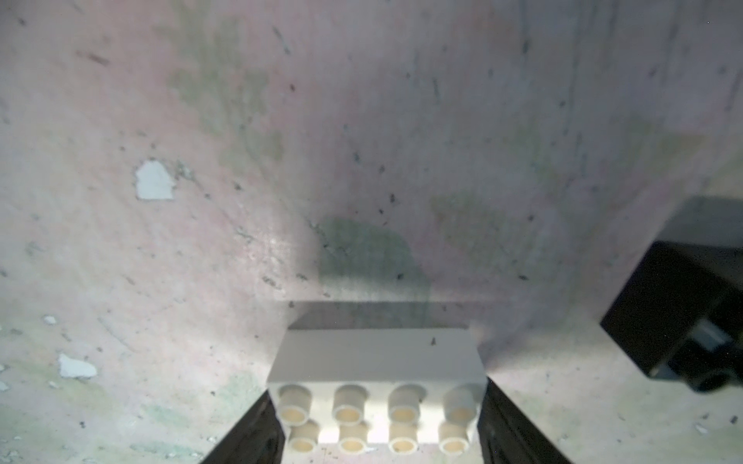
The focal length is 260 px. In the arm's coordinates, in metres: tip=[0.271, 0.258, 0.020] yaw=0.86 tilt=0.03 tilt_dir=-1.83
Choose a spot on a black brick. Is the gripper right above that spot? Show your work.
Black brick: pixel (683, 321)
Where the gripper would land: (377, 388)
Gap right in the image ≈ 0.079 m
Gap up in the image ≈ 0.040 m
Image right, in the arm's axes = (cos(yaw), sin(yaw)) = (cos(0.86), sin(0.86)) = (0.652, 0.758)
Image up, in the arm's axes = (-sin(yaw), cos(yaw)) = (-0.758, 0.652)
Move = gap right · image right + gap up · image up = 0.079 · (0.652, 0.758) + 0.040 · (-0.758, 0.652) = (0.021, 0.086) m
New position = tip + move = (0.271, 0.258) + (0.021, 0.086) = (0.292, 0.344) m
Distance to move = √(0.021² + 0.086²) = 0.089 m
Lined up (within 0.02 m)? 0.089 ≥ 0.02, so no
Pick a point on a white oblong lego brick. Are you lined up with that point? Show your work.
White oblong lego brick: pixel (377, 362)
Where the gripper would land: (377, 388)
Gap right in the image ≈ 0.000 m
Gap up in the image ≈ 0.021 m
Image right, in the arm's axes = (cos(yaw), sin(yaw)) = (cos(0.86), sin(0.86)) = (0.652, 0.758)
Image up, in the arm's axes = (-sin(yaw), cos(yaw)) = (-0.758, 0.652)
Move = gap right · image right + gap up · image up = 0.000 · (0.652, 0.758) + 0.021 · (-0.758, 0.652) = (-0.016, 0.014) m
New position = tip + move = (0.271, 0.258) + (-0.016, 0.014) = (0.255, 0.272) m
Distance to move = √((-0.016)² + 0.014²) = 0.021 m
Lined up (within 0.02 m)? 0.021 ≥ 0.02, so no
